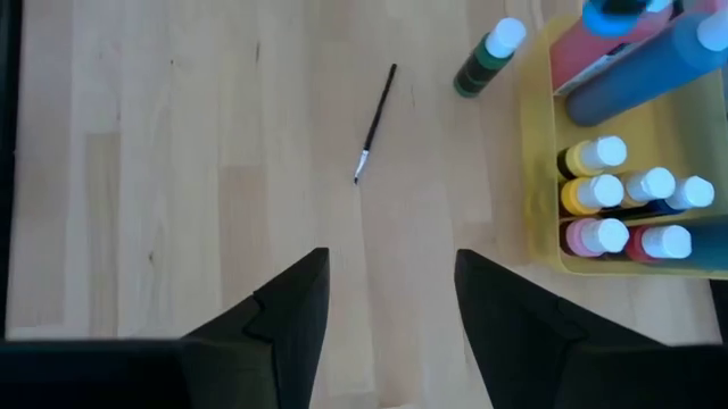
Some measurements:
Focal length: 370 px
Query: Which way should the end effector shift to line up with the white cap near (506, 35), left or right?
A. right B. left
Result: A. right
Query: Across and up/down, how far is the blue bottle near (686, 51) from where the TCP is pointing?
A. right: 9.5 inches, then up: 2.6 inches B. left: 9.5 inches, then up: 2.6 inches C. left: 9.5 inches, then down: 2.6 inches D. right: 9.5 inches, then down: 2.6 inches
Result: A. right: 9.5 inches, then up: 2.6 inches
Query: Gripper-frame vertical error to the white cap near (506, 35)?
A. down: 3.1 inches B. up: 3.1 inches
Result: B. up: 3.1 inches
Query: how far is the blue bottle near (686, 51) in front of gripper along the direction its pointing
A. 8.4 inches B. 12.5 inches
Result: A. 8.4 inches
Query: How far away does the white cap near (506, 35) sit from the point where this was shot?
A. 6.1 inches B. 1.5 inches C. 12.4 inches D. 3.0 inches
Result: C. 12.4 inches
